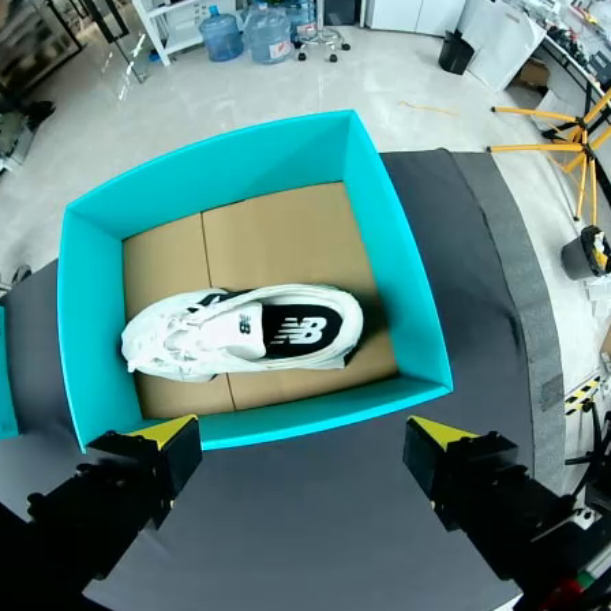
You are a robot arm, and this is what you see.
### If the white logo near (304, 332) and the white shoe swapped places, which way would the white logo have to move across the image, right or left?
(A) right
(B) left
(B) left

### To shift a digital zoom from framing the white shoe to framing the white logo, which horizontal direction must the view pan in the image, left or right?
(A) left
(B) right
(B) right

